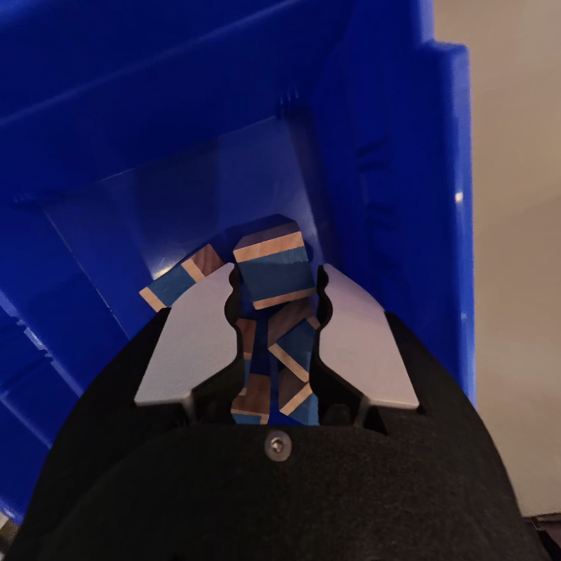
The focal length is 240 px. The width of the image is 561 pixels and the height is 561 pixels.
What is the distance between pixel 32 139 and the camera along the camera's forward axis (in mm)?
89

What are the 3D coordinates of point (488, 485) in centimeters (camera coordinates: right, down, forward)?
(4.2, 4.2, 4.8)

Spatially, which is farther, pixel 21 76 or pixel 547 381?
pixel 547 381

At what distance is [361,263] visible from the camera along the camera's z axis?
0.457 ft

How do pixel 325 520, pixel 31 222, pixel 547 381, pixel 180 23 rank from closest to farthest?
1. pixel 325 520
2. pixel 180 23
3. pixel 31 222
4. pixel 547 381

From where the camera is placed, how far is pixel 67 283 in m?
0.158

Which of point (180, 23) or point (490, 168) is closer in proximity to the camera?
point (180, 23)

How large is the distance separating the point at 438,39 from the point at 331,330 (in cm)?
16.7

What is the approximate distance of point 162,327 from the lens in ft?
0.273

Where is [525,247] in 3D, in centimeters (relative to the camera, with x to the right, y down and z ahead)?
(17.6, -2.4, 16.9)

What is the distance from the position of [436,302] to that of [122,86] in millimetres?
127

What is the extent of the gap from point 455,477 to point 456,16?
0.662 feet

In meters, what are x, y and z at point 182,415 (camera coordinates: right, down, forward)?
(-0.026, 0.035, 0.062)

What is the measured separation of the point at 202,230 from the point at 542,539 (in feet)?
1.838

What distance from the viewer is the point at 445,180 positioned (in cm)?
6.1

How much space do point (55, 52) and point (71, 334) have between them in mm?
154

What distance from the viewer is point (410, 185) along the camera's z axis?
0.075 m

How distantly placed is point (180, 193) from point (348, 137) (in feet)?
0.354

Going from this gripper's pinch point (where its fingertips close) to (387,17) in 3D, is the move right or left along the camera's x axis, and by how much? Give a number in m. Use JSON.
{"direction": "right", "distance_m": 0.029}

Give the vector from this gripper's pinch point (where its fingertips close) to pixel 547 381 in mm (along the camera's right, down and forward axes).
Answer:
(245, 101, 71)

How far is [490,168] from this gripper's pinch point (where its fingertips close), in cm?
14.9

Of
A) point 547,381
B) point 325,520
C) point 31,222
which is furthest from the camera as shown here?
point 547,381

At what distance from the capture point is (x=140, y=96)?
0.084 metres

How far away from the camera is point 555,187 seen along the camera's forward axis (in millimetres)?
154

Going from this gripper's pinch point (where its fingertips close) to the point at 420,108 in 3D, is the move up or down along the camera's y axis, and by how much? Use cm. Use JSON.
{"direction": "up", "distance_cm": 3.7}

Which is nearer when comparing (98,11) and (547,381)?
(98,11)

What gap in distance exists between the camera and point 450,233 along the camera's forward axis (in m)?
0.065
